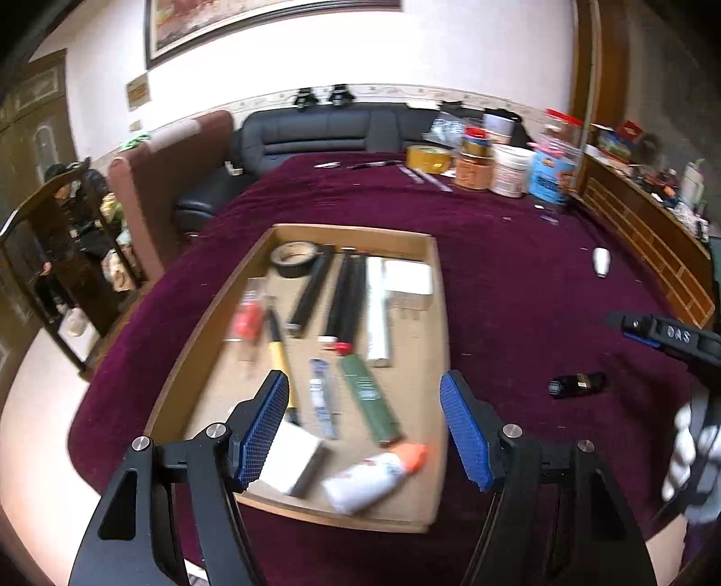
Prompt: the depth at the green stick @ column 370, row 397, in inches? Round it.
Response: Close to 8in.

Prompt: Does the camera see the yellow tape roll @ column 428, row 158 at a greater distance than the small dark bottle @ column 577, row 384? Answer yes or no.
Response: Yes.

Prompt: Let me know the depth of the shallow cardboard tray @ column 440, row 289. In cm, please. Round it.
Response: Estimated at 25cm.

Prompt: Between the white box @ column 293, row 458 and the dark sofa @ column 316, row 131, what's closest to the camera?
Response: It's the white box.

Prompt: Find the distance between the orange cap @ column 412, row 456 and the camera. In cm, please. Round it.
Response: 16cm, roughly.

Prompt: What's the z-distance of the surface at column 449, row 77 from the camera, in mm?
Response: It's 1167mm away.

